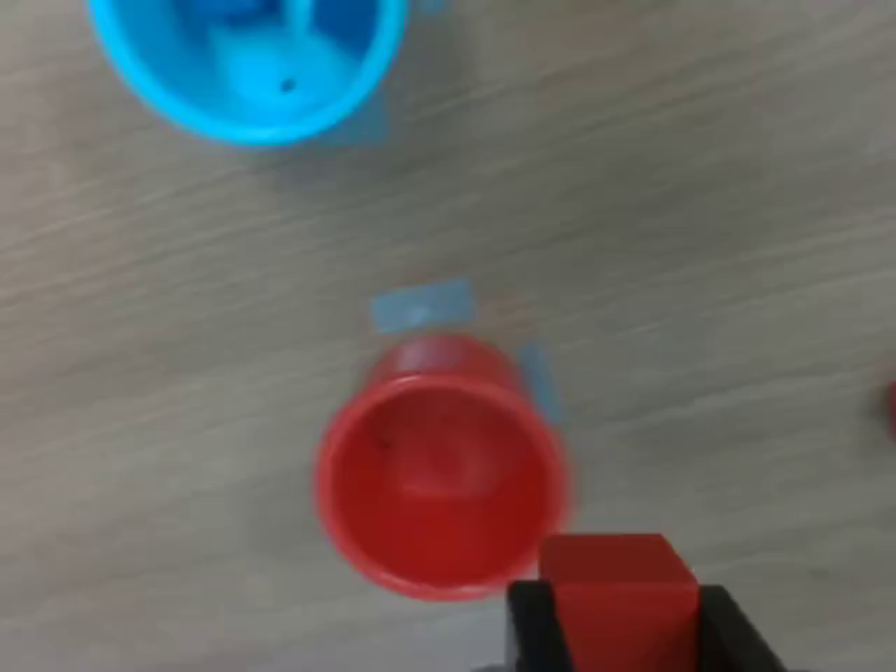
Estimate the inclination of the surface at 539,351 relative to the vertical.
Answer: about 90 degrees
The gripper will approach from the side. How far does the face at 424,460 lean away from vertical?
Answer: about 85 degrees
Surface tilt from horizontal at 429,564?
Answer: about 87 degrees
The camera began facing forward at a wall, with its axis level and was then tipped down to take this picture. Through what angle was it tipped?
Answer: about 72 degrees
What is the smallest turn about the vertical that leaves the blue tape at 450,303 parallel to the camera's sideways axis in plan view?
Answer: about 10 degrees
